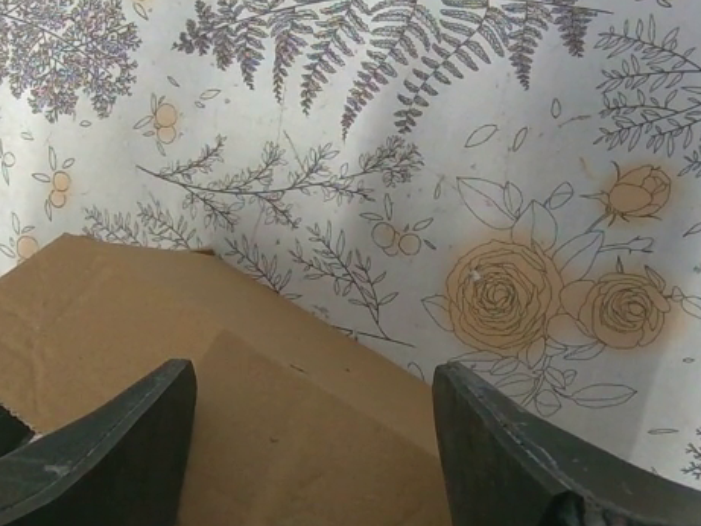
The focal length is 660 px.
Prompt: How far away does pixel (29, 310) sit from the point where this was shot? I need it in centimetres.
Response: 16.3

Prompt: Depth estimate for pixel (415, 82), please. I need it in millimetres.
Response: 243

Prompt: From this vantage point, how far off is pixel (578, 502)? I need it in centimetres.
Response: 7.0

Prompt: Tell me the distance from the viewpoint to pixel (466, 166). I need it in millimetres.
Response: 240

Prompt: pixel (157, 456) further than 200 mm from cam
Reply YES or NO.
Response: NO

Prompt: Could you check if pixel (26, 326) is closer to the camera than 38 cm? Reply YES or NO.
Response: YES

